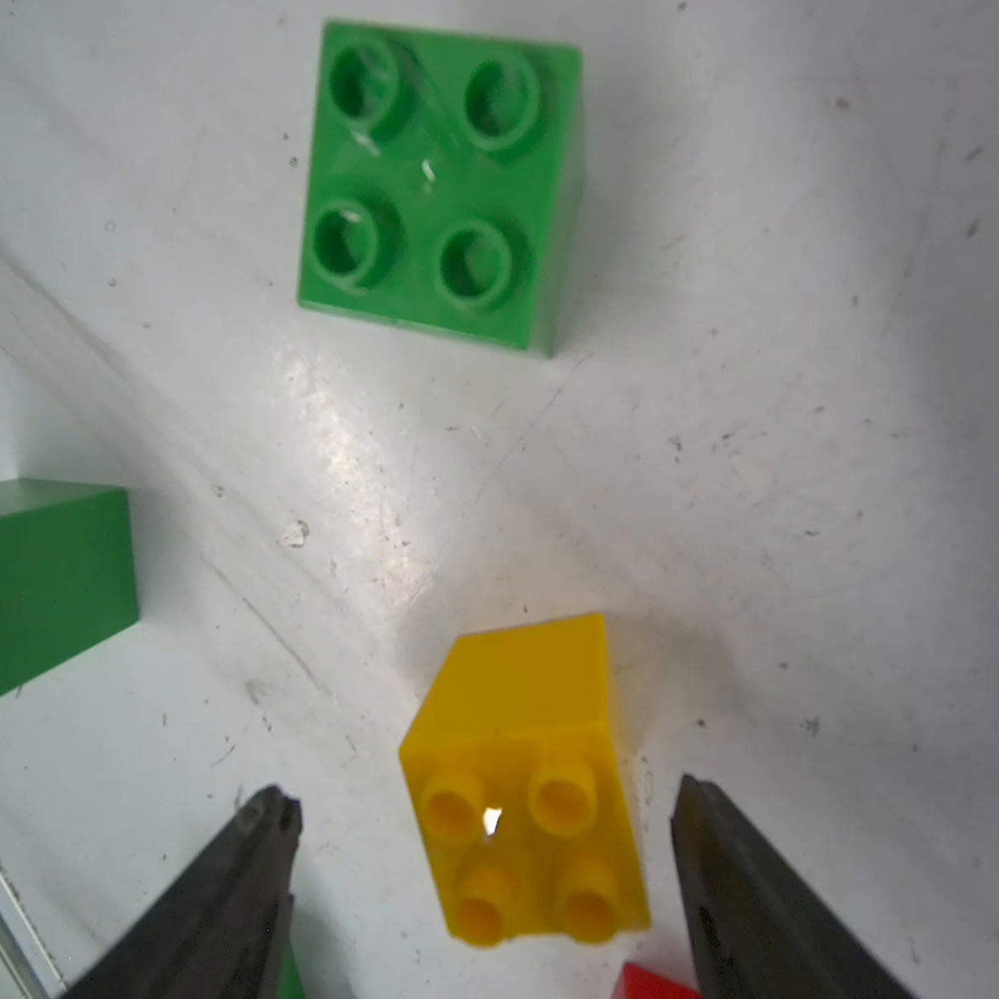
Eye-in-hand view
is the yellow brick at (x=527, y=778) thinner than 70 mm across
yes

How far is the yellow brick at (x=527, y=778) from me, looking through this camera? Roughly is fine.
Roughly 3 in.

